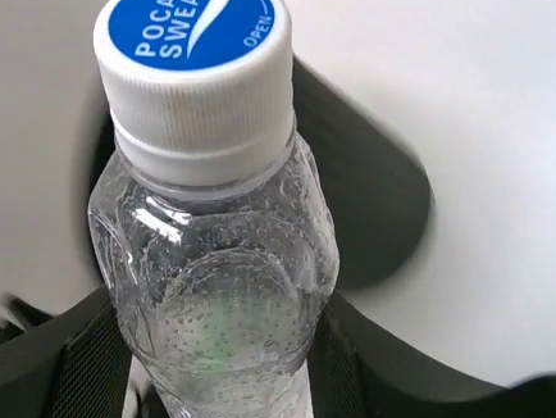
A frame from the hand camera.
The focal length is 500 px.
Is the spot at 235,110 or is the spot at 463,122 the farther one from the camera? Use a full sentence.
Ranking the spot at 235,110 and the spot at 463,122 by depth, the farther comes out as the spot at 463,122.
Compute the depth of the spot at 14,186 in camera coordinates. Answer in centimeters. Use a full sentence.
The distance between the lens and the spot at 14,186 is 69.5 centimeters.
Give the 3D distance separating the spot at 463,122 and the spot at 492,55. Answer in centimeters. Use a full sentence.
As the crow flies, the spot at 463,122 to the spot at 492,55 is 7.2 centimeters.
